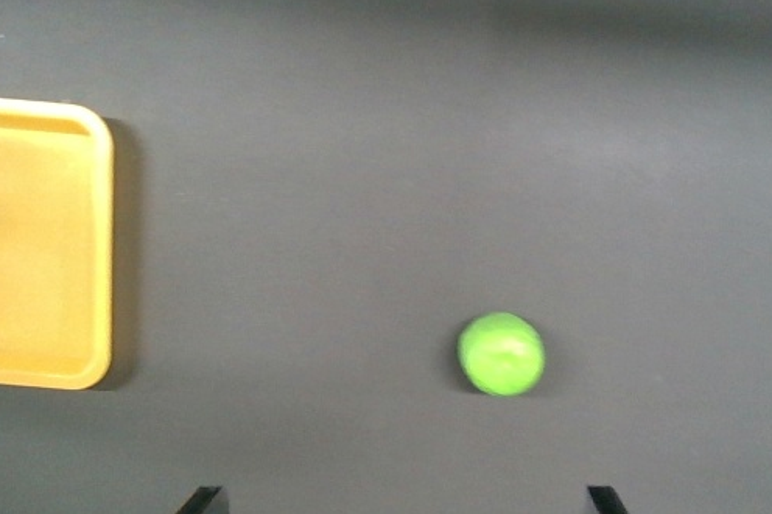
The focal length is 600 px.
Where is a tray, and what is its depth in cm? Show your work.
Position in the image: (19, 167)
Edge pixels: (21, 102), (21, 383)
Size in pixels = 383 - 102 = 281 px
Real size: about 26.1 cm
Distance = focal length * real size / size in pixels = 600 * 26.1 / 281 = 55.7 cm
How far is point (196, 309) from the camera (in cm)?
58.7
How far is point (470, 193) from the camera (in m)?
0.571
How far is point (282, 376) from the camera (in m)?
0.596
